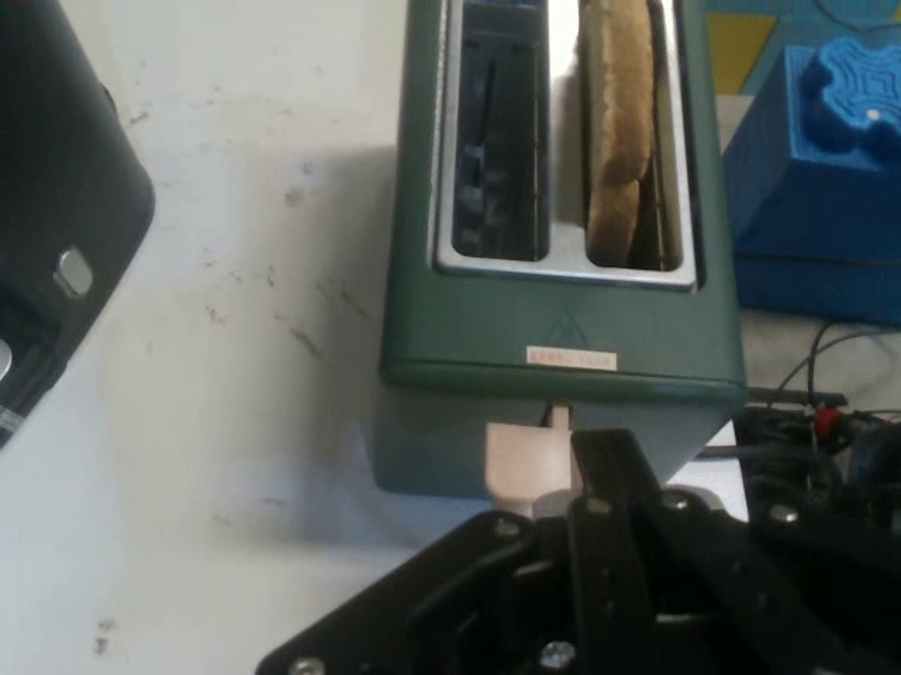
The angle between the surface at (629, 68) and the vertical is 70 degrees.
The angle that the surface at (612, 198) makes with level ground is 60 degrees.
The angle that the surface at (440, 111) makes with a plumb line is 81 degrees.
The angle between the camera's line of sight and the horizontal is 64 degrees.
